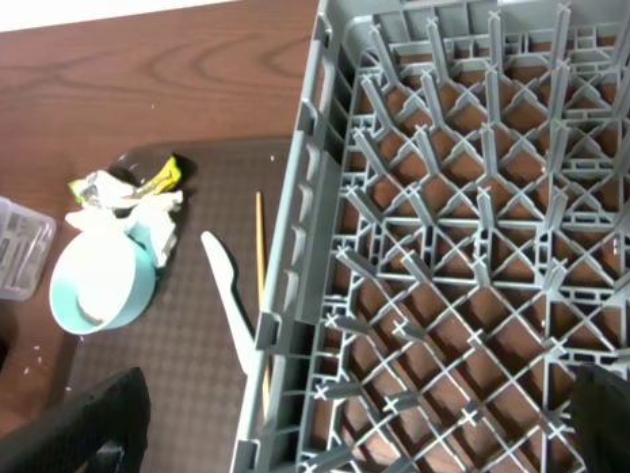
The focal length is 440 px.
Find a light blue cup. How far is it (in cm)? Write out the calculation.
Pixel: (103, 263)
Endpoints: (50, 290), (153, 269)
Size in pixels = √((153 - 50)² + (290 - 269)²) = 105 px
True size ≈ 12.2 cm
Distance from the camera = focal length × true size / size in pixels = 440 × 12.2 / 105 = 51.1 cm
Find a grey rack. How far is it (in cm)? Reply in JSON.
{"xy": [531, 255], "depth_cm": 37.9}
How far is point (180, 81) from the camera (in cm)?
59.2
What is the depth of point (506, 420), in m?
0.356
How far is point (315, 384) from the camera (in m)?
0.407
